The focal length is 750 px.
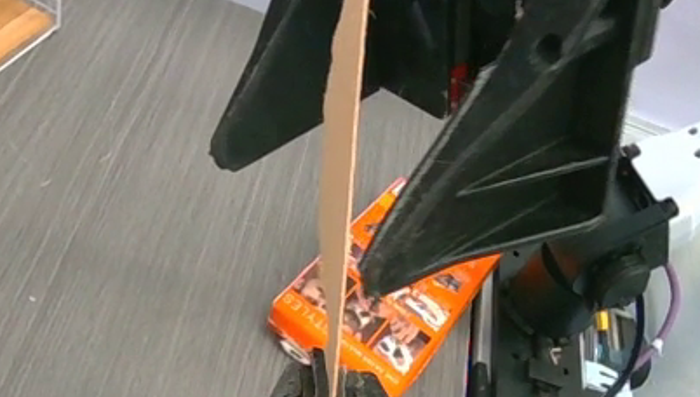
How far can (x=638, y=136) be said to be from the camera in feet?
2.579

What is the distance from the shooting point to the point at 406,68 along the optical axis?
295 mm

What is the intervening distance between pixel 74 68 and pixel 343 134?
527mm

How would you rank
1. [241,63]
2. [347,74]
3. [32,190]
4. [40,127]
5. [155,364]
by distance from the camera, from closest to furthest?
[347,74], [155,364], [32,190], [40,127], [241,63]

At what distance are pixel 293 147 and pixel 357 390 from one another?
20.07 inches

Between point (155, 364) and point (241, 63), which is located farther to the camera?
point (241, 63)

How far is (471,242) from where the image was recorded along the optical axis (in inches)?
9.05

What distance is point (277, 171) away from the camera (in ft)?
1.973

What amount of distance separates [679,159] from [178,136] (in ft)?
1.177

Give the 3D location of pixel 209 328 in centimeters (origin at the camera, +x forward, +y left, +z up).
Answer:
(48.6, 9.2, -8.5)

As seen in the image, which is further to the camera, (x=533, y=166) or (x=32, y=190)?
(x=32, y=190)

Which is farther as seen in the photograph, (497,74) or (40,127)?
(40,127)

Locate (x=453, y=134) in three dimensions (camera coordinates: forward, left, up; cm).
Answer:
(20.9, -2.8, 1.7)

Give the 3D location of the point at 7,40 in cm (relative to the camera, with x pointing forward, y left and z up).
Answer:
(58.7, 26.1, 11.9)

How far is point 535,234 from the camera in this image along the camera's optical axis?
234 mm

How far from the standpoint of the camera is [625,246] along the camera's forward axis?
0.461 metres

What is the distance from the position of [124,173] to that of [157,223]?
0.050 m

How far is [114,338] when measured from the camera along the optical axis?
1.506 ft

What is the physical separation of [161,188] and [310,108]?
0.948 feet

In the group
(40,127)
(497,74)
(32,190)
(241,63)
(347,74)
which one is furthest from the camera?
(241,63)

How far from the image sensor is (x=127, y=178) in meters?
0.547

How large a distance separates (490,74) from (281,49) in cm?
9.1

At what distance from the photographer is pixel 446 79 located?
280 mm
